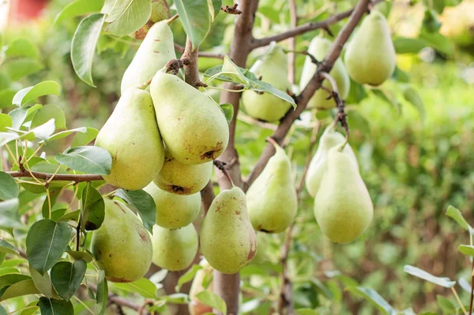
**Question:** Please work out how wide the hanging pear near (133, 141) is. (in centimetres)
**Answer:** 6.3 cm

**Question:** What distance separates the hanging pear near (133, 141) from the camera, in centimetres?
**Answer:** 78.6 cm

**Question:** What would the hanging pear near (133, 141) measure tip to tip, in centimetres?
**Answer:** 9.6 cm

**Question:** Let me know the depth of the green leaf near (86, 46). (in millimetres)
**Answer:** 862 mm

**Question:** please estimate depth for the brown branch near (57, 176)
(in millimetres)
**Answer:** 841 mm

